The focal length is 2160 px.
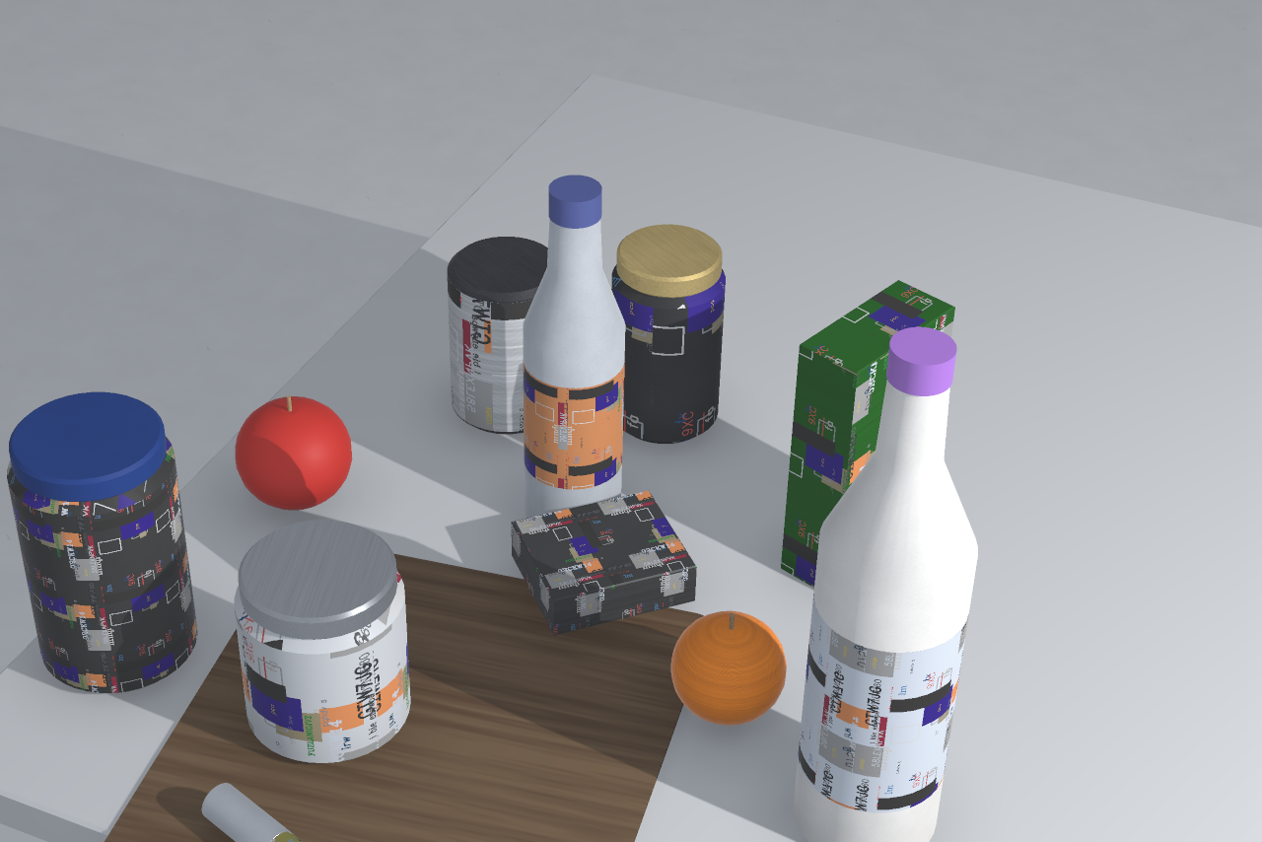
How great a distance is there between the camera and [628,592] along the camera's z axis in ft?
4.097

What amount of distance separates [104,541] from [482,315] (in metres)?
0.310

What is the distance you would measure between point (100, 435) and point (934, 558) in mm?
448

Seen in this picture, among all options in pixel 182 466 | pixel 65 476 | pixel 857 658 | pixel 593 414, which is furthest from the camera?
pixel 182 466

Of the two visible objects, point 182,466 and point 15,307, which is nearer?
point 182,466

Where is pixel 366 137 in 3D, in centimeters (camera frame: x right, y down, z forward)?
(-37.1, -39.7, 302.4)

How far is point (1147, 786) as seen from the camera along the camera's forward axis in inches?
45.88

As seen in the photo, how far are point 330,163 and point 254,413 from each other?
1.696 m

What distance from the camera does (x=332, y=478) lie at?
51.61 inches

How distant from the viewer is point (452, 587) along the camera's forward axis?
4.198 ft

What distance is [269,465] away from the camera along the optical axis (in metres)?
1.295

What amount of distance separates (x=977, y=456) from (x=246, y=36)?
6.952 feet

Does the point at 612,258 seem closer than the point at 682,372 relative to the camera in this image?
No

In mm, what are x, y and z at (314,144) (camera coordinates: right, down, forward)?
(-441, -385, 3005)

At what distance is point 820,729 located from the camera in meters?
1.078

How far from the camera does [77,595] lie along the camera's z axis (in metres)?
1.153

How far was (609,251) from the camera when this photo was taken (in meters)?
1.583
